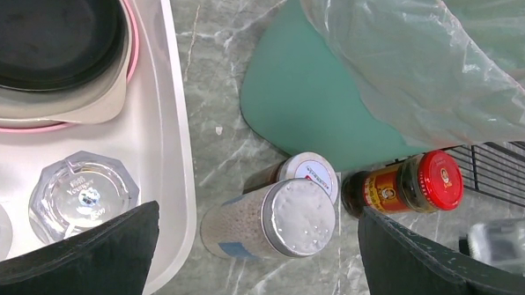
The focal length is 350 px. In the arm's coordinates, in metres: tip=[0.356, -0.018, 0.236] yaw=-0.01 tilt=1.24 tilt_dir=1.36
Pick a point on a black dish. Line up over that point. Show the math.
Black dish: pixel (57, 25)
Spot straight below the gripper: (167, 241)
Offset right in the image: about -0.110 m
Offset up in the image: about 0.183 m
Image right, in the arm's axes = (cos(yaw), sin(yaw)) = (cos(-0.01), sin(-0.01)) = (1.000, -0.010)
Image up, in the arm's axes = (-sin(yaw), cos(yaw)) = (0.010, 1.000)
Move = offset right * image right + offset up * image up = -0.110 * (1.000, -0.010) + 0.183 * (0.010, 1.000) = (-0.108, 0.184) m
Goal = tip + move = (0.356, -0.018) + (-0.108, 0.184) = (0.248, 0.166) m
Length of the move = sqrt((-0.108)^2 + 0.184^2) = 0.213 m
Lined up before the move (within 0.02 m)? 0.213 >= 0.02, so no
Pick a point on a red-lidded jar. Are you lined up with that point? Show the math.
Red-lidded jar: pixel (424, 184)
Spot straight below the gripper: (167, 241)
Offset right in the image: about 0.237 m
Offset up in the image: about 0.065 m
Image right, in the arm's axes = (cos(yaw), sin(yaw)) = (cos(-0.01), sin(-0.01)) = (1.000, -0.010)
Image up, in the arm's axes = (-sin(yaw), cos(yaw)) = (0.010, 1.000)
Move = offset right * image right + offset up * image up = 0.237 * (1.000, -0.010) + 0.065 * (0.010, 1.000) = (0.238, 0.063) m
Goal = tip + move = (0.356, -0.018) + (0.238, 0.063) = (0.594, 0.045) m
Length of the move = sqrt(0.238^2 + 0.063^2) = 0.246 m
Lined up (within 0.02 m)? 0.246 >= 0.02, so no
